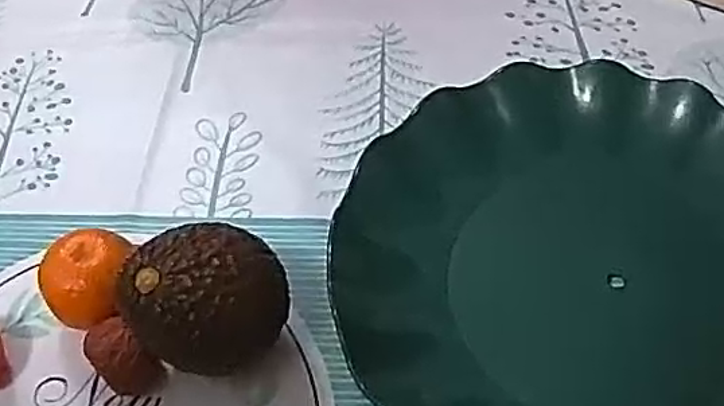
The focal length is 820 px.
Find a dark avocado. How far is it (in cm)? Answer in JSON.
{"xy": [206, 299], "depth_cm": 28.5}
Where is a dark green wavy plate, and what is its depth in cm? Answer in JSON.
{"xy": [595, 287], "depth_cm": 34.8}
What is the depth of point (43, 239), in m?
0.369
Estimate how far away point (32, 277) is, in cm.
35.6
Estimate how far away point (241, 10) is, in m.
0.472
